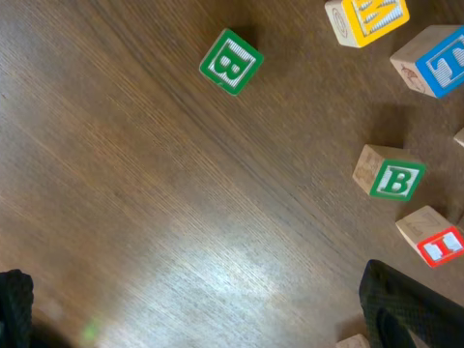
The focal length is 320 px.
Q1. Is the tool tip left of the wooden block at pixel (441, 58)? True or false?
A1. true

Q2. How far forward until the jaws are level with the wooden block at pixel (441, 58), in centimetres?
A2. Around 12 cm forward.

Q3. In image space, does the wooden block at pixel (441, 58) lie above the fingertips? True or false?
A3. True.

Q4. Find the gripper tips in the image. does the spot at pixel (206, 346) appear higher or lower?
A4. The spot at pixel (206, 346) is lower in the image.

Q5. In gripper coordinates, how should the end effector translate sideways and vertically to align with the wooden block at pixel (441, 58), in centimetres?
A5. It's 15 cm right and 5 cm up in the gripper's frame.

